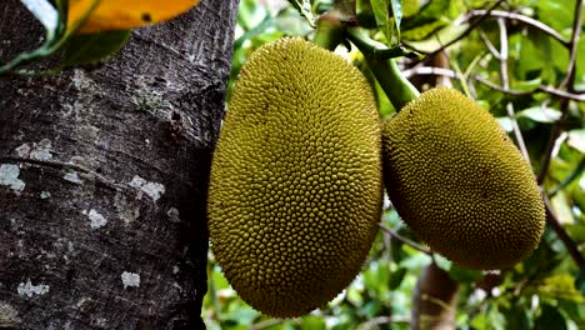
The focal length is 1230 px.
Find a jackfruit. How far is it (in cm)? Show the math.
Location: (295, 179)
Edge pixels: (283, 316), (308, 44)
Size in pixels = √((308 − 283)² + (316 − 44)²) = 273 px
Physical size ≈ 34.2 cm
Depth = focal length × physical size / size in pixels = 1230 × 34.2 / 273 = 154.1 cm
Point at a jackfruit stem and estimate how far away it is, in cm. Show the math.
Location: (384, 70)
Edge pixels: (351, 28), (409, 101)
Size in pixels = √((409 − 351)² + (101 − 28)²) = 93 px
Physical size ≈ 13.7 cm
Depth = focal length × physical size / size in pixels = 1230 × 13.7 / 93 = 181.2 cm
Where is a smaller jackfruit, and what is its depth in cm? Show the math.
Location: (461, 181)
Edge pixels: (405, 106), (519, 260)
Size in pixels = √((519 − 405)² + (260 − 106)²) = 192 px
Physical size ≈ 25.6 cm
Depth = focal length × physical size / size in pixels = 1230 × 25.6 / 192 = 164.0 cm
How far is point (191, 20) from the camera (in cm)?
160.4
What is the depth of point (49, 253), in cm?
138.3
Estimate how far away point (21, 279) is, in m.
1.365
